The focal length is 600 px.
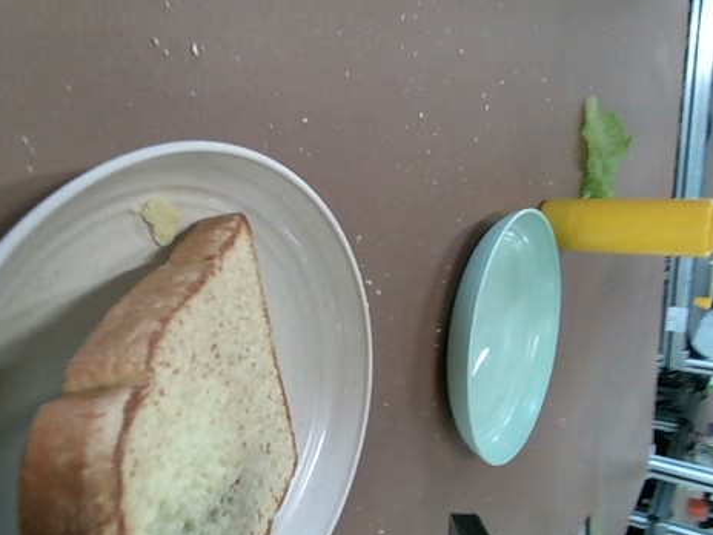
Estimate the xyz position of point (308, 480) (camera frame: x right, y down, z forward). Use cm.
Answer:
(-2.3, 10.2, 27.8)

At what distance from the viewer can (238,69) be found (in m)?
0.240

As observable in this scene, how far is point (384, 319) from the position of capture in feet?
1.155

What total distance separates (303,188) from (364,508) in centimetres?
20.8

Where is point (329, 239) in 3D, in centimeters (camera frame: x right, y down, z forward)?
(-1.2, -1.2, 26.6)

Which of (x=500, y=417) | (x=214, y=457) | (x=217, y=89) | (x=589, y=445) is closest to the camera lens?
(x=214, y=457)

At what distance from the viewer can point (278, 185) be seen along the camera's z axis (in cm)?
23.8

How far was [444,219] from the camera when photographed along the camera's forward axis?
0.405 metres

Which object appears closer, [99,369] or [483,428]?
[99,369]

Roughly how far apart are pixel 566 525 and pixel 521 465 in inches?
10.62

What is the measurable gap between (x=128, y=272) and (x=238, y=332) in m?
0.045

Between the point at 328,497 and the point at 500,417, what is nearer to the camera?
the point at 328,497

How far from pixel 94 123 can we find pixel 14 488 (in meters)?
0.115

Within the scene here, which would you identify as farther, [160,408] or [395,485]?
[395,485]

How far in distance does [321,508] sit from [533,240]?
30.5 centimetres

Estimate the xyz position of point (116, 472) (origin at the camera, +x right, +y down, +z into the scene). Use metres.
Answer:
(-0.049, 0.042, 0.116)

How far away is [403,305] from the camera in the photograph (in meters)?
0.368

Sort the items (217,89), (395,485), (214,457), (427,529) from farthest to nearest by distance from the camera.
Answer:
(427,529)
(395,485)
(217,89)
(214,457)

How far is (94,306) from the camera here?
18.4cm

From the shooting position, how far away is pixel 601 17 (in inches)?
27.41

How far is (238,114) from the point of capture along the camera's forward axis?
242 mm

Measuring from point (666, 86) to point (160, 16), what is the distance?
1.120 meters

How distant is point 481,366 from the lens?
463mm
